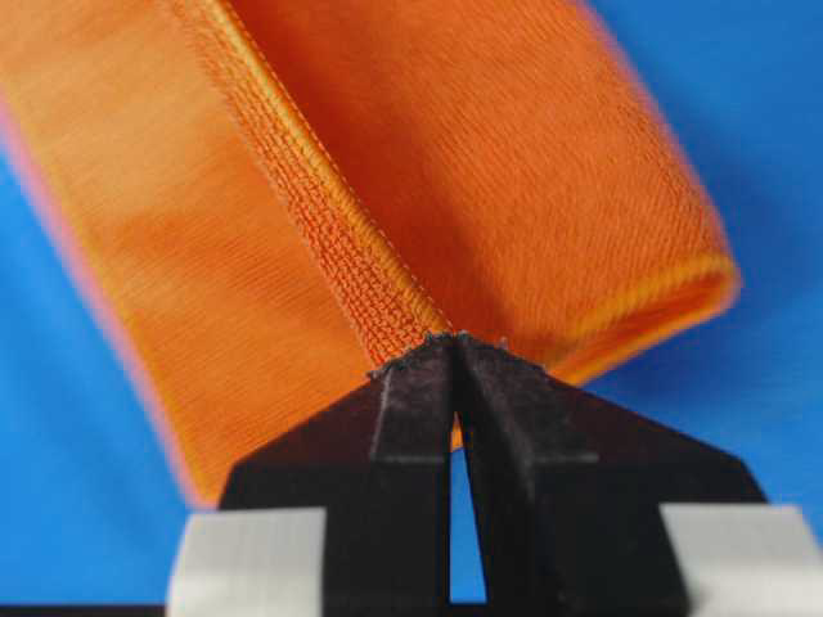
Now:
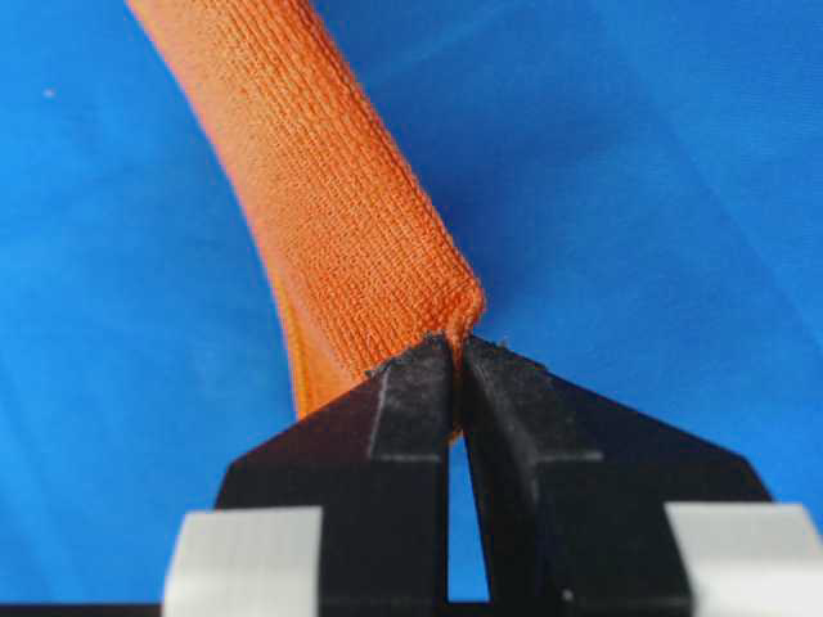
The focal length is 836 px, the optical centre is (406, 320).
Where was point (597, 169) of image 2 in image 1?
out of view
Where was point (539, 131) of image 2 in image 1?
out of view
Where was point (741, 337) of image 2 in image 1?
out of view
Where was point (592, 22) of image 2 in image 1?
out of view
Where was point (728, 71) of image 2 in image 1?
out of view
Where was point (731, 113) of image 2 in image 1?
out of view
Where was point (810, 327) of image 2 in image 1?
out of view
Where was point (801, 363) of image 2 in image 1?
out of view
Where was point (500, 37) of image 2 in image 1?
out of view
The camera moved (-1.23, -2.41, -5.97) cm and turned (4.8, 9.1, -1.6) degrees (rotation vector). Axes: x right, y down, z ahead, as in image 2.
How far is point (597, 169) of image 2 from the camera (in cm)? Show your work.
Same point in image 1: out of view, so can't triangulate
Depth by eye ≈ 29.8 cm
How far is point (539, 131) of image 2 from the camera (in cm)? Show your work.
Same point in image 1: out of view, so can't triangulate
Depth by eye ≈ 30.1 cm
